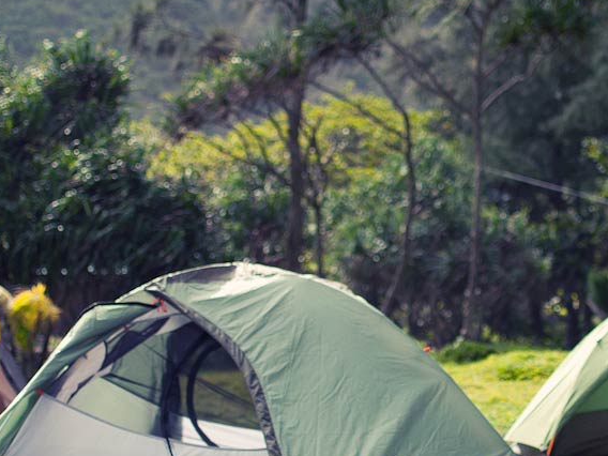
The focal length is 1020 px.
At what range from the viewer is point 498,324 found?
23467mm

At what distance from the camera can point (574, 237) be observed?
23.9m

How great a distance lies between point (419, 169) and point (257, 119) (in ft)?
61.8

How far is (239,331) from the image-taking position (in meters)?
4.89

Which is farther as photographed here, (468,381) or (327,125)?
(327,125)

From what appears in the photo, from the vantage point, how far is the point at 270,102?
17309 mm

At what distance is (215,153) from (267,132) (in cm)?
312

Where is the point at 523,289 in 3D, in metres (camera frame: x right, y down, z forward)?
(4.81, 1.34, 22.14)

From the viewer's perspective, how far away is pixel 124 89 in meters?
19.8

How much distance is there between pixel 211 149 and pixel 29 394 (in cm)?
2778

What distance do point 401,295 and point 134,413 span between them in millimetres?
16161

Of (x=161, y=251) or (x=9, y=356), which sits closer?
(x=9, y=356)

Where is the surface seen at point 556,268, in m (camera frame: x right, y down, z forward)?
(5.93, 0.94, 23.77)

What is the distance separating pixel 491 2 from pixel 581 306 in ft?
41.2

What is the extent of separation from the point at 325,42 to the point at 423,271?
6.76 metres

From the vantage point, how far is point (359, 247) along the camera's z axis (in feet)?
68.8

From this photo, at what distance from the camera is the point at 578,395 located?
6445 mm

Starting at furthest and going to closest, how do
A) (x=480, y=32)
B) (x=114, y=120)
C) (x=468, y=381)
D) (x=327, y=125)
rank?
(x=327, y=125) → (x=114, y=120) → (x=480, y=32) → (x=468, y=381)

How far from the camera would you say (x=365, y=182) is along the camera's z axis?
22998 millimetres

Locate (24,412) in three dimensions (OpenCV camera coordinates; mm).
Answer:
(-1324, 876, 4909)

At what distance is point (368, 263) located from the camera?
21118mm

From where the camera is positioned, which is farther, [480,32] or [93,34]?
[93,34]

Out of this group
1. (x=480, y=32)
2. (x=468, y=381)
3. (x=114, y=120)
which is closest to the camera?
(x=468, y=381)
